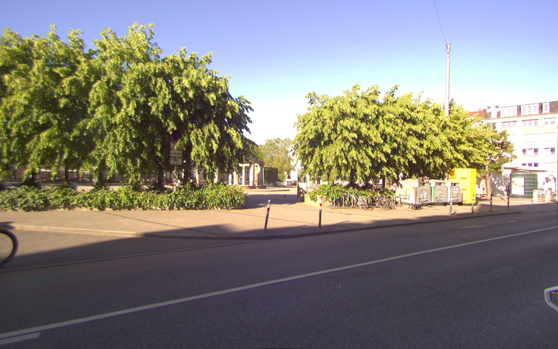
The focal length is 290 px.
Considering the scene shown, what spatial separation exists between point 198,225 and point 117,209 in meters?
5.62

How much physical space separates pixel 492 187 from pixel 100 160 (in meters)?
43.0

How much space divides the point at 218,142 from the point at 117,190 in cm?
504

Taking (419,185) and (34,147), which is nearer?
(34,147)

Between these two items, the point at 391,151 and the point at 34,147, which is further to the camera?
the point at 391,151

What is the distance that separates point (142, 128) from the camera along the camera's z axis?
498 inches

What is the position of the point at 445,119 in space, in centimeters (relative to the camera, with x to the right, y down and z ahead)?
(1083, -357, 1879)

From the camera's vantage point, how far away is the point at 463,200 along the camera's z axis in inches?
761

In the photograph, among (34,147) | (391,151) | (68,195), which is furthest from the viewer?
(391,151)

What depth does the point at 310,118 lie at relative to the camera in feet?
54.4

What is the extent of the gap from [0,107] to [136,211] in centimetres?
614

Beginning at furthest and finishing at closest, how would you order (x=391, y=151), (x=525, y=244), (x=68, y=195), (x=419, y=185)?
(x=391, y=151), (x=419, y=185), (x=68, y=195), (x=525, y=244)

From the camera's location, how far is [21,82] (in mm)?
10765

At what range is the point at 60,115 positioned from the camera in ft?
38.4

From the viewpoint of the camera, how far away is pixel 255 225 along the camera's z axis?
9621 millimetres

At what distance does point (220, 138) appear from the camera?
45.8 ft

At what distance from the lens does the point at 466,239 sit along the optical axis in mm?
7547

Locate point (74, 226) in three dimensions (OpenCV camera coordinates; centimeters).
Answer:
(-612, 143, 849)

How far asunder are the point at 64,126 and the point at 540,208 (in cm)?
2552

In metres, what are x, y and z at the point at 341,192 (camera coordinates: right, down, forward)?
(3.45, 0.88, 16.23)

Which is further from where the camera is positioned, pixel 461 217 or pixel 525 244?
pixel 461 217

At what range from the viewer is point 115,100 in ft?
40.5

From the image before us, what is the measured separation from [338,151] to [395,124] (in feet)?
16.3
